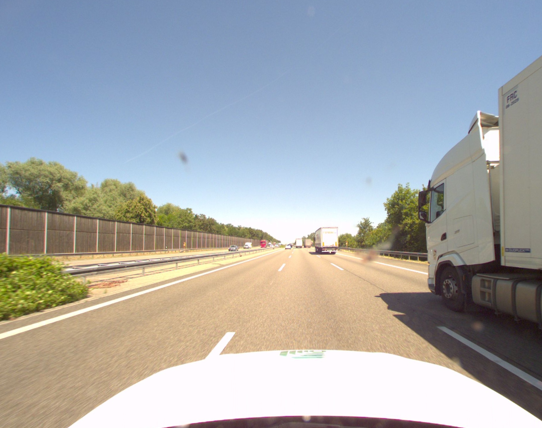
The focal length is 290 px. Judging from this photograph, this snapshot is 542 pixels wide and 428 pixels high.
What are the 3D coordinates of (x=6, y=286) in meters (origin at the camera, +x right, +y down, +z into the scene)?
(-6.32, 1.76, 7.45)

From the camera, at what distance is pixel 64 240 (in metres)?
36.5

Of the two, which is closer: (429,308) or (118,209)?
(429,308)

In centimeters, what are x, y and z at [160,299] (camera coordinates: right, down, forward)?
(-312, 244, 837)

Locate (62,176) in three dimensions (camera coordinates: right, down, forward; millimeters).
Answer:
(-44963, -7585, 68640)

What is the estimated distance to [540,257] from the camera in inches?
139

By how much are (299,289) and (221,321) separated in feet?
13.8

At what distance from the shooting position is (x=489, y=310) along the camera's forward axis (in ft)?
15.1

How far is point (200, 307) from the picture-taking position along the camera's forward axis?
7086 mm

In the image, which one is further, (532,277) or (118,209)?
(118,209)

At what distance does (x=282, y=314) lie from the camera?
5945 mm

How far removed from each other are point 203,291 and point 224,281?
2631 mm

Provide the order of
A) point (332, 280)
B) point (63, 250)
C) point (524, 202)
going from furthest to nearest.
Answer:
point (63, 250)
point (332, 280)
point (524, 202)

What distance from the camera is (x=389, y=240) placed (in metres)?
39.5

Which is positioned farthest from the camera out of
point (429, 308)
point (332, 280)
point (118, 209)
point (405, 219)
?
point (118, 209)

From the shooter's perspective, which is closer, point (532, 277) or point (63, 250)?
point (532, 277)

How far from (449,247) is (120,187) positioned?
249 ft

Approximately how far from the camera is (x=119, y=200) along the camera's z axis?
66.0m

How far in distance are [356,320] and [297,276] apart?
781cm

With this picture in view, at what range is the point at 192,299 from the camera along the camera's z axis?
8.03 metres

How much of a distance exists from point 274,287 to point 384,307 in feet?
14.9

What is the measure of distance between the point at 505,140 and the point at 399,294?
16.1ft

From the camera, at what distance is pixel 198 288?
1035 cm
